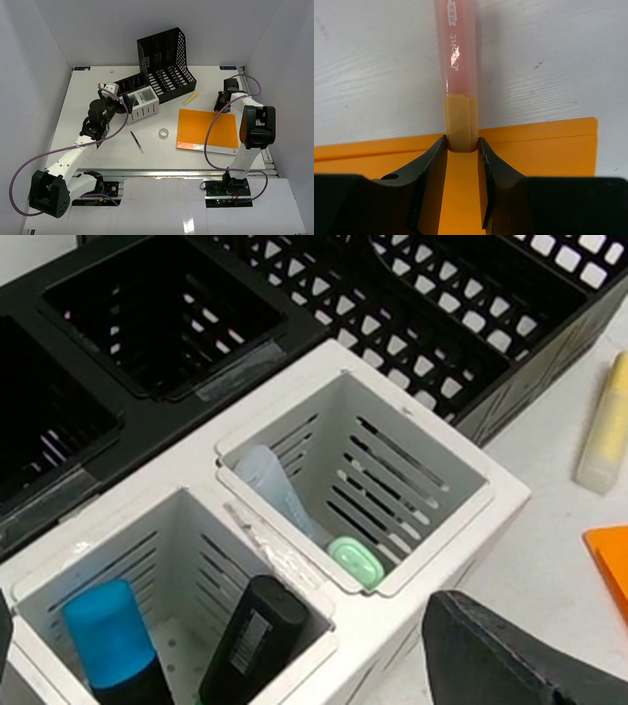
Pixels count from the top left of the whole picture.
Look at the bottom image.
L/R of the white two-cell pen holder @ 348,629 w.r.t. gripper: right
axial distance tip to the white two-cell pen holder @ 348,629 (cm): 5
